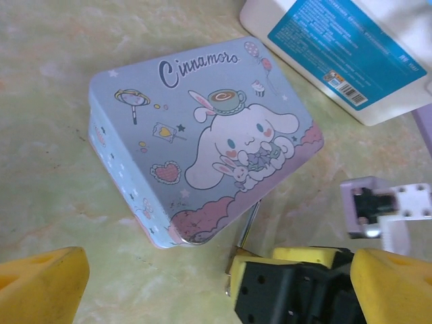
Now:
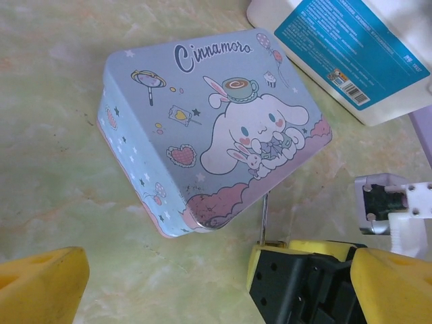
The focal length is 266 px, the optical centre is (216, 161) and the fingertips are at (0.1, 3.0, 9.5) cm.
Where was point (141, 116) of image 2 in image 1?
[125, 136]
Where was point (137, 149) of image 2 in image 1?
[124, 166]
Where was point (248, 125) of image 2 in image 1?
[235, 137]
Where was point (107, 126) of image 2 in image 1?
[97, 142]
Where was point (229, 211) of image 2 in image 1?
[214, 226]
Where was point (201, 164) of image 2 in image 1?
[186, 180]
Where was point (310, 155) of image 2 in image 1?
[301, 163]
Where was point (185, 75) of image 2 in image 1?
[169, 91]
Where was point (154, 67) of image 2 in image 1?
[138, 85]
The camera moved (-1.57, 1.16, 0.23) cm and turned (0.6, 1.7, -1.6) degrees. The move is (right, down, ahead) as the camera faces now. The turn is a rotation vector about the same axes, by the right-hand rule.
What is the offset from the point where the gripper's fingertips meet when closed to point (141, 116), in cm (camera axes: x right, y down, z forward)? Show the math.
Same point in image 1: (125, 136)
Lens distortion: small
With the camera's turn undone = (125, 136) rotated by (-0.6, -1.7, 1.6) degrees = (117, 136)
Disparity in x = 117 - 141 = -24 px
Pixels from centre = 117 - 216 = -99 px
Depth = (focal length × move right - pixels from centre × move ahead) / disparity = (266 × (-1.57) - (-99) × 0.23) / (-24) = (-417.62 - (-22.77)) / (-24) = -394.85 / (-24) = 16.5 cm
Right of the camera = (x - centre x) × depth / focal length = (141 - 216) × 16.5 / 266 = -4.7 cm
Down from the camera = (y - centre y) × depth / focal length = (116 - 161) × 16.5 / 266 = -2.8 cm
Offset = (right, down, depth) - fingertips = (-4.7, -2.8, 16.5) - (0.1, 3.0, 9.5) = (-4.8, -5.8, 7.0) cm
Between the fingers? no
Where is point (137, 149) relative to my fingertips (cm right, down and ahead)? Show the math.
Same point in image 1: (124, 166)
Lens distortion: small
With the camera's turn undone = (124, 166) rotated by (-0.6, -1.7, 1.6) degrees = (115, 166)
Disparity in x = 115 - 137 = -22 px
Pixels from centre = 115 - 216 = -101 px
Depth = (focal length × move right - pixels from centre × move ahead) / disparity = (266 × (-1.57) - (-101) × 0.23) / (-22) = (-417.62 - (-23.23)) / (-22) = -394.39 / (-22) = 17.9 cm
Right of the camera = (x - centre x) × depth / focal length = (137 - 216) × 17.9 / 266 = -5.3 cm
Down from the camera = (y - centre y) × depth / focal length = (149 - 161) × 17.9 / 266 = -0.8 cm
Offset = (right, down, depth) - fingertips = (-5.3, -0.8, 17.9) - (0.1, 3.0, 9.5) = (-5.4, -3.8, 8.4) cm
Between the fingers? no
